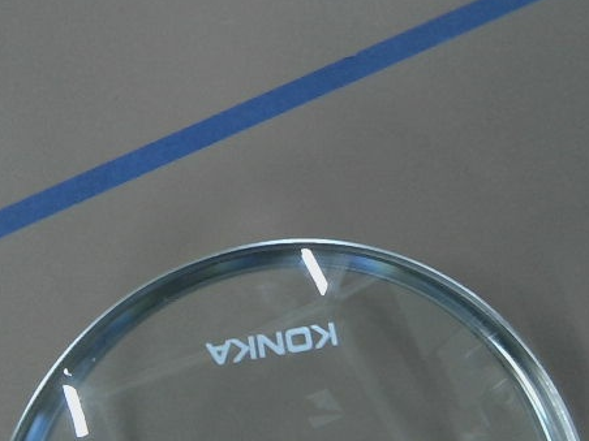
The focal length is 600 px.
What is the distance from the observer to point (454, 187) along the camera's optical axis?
23.5cm

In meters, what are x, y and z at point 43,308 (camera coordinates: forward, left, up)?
(0.228, 0.095, -0.034)

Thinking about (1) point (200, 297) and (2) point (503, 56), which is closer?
(1) point (200, 297)

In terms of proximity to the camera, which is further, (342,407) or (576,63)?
(576,63)

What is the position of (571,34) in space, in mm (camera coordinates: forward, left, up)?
(242, -110, 74)

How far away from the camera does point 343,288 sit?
21.3 centimetres

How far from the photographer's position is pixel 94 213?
231mm

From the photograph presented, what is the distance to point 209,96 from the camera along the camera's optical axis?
0.237 m

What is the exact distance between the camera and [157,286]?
20.7cm

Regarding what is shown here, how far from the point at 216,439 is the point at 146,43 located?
0.153 m

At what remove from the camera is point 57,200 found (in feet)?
0.760

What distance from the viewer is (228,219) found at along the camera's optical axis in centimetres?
23.2

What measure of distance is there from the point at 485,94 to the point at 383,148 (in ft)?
0.150

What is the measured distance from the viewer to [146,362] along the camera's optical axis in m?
0.212

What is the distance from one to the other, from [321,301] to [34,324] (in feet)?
0.358

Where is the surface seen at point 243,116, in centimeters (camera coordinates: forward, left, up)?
(23.6, 2.0, 4.1)

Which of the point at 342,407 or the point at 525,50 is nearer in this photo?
the point at 342,407

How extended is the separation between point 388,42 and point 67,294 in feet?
0.521

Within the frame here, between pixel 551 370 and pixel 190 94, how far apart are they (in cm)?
17.4

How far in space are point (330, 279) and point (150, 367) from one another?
0.071 meters

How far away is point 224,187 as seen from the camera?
0.233 meters
